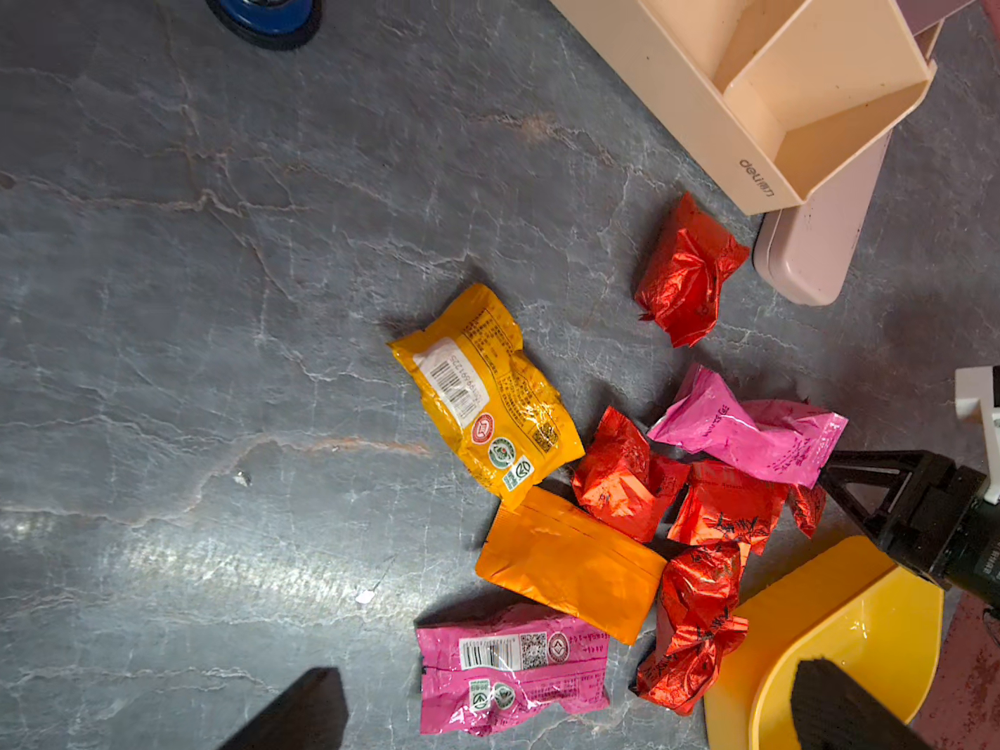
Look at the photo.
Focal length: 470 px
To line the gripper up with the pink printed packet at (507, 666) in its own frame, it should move 1.3 in left and 5.3 in down.
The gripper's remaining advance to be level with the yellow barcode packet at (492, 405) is 5.9 in.
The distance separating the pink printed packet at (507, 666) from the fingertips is 6.9 in.
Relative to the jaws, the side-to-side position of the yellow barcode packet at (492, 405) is 1.5 in left.
